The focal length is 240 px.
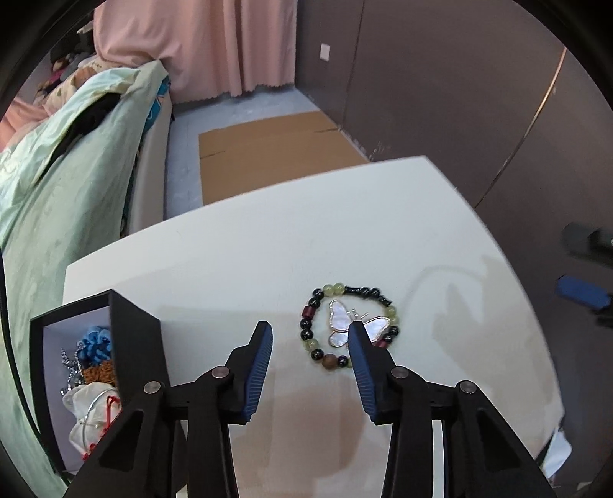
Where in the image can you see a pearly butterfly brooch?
(345,324)

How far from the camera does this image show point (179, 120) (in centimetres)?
108.1

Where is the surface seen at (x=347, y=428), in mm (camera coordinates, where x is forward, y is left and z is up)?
(121, -25, -101)

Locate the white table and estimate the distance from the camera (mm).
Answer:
(249, 261), 171 mm

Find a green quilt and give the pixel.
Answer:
[58,215]

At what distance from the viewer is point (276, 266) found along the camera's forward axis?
17.0cm

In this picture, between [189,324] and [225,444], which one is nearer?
[225,444]

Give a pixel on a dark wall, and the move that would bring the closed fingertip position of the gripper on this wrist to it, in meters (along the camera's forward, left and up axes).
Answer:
[460,96], offset (0.262, -0.393, 0.475)

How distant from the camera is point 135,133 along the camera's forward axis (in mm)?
428

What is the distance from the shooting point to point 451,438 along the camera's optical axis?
50mm

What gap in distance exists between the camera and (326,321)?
0.505ft

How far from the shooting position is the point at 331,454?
11.2 cm

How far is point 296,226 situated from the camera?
0.187 m

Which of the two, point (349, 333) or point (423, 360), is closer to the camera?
point (349, 333)

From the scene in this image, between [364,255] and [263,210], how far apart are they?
92 mm

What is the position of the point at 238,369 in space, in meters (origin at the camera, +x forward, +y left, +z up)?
(0.080, 0.026, -0.039)

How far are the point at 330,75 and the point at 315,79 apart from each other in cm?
18.7

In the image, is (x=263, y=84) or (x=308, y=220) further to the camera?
(x=263, y=84)

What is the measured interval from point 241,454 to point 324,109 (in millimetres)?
1374

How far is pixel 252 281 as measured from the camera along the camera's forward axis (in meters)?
0.164

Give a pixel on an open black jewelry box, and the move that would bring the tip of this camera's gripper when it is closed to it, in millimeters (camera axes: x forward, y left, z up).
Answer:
(127, 345), offset (-38, 96, -7)

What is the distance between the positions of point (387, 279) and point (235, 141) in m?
1.058
